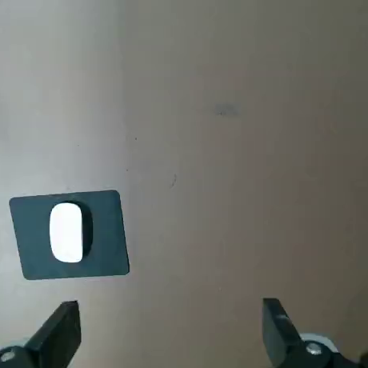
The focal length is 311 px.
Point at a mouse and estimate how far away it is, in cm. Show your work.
Position in the image: (67, 231)
Edges: (66, 202), (66, 261)
Size in pixels = 261 − 202 = 59 px
Physical size ≈ 11.0 cm
Depth = focal length × physical size / size in pixels = 311 × 11.0 / 59 = 58.0 cm
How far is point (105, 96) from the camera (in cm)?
52.6
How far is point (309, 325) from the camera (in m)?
0.592
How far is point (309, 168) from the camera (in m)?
0.535
